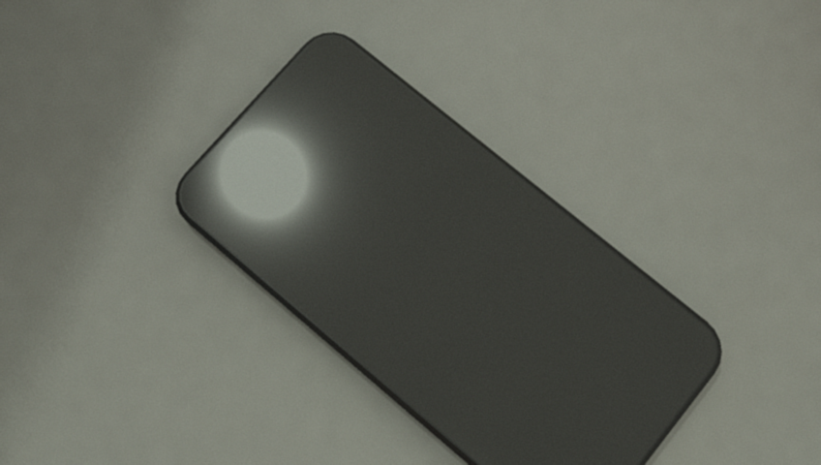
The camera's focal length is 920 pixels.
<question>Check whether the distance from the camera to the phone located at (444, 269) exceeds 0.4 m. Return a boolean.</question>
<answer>false</answer>
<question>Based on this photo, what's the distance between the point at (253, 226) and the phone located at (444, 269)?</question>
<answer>The real-world distance between the point at (253, 226) and the phone located at (444, 269) is approximately 0.054 m.</answer>
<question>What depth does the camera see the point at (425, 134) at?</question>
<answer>The estimated depth of the point at (425, 134) from the camera is 0.257 m.</answer>
